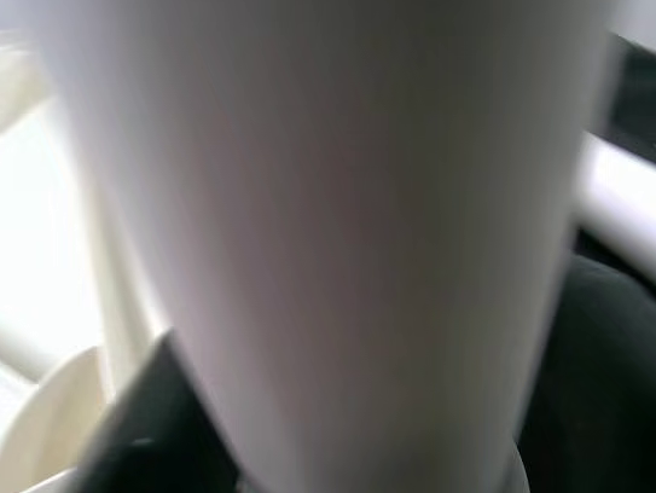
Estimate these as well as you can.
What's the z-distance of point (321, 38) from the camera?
4.2 centimeters
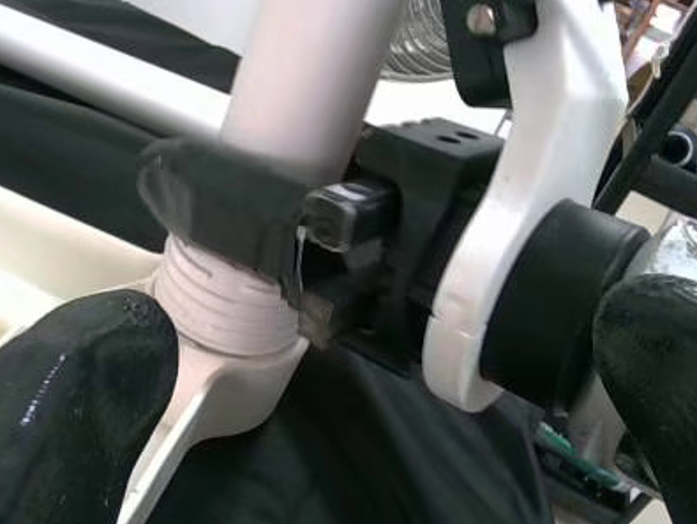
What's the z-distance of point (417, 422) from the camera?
26.3 centimeters
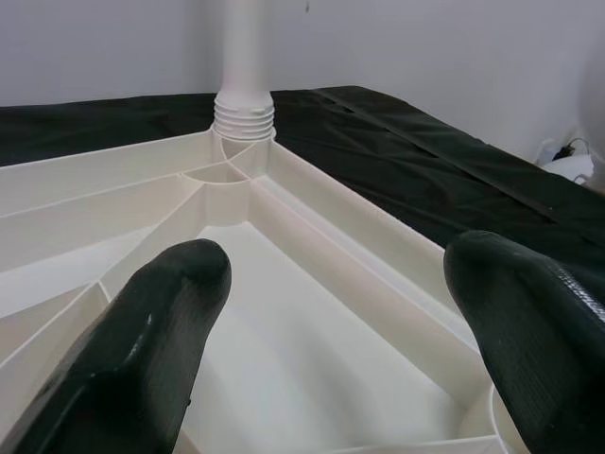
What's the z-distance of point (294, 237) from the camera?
23.4 centimeters
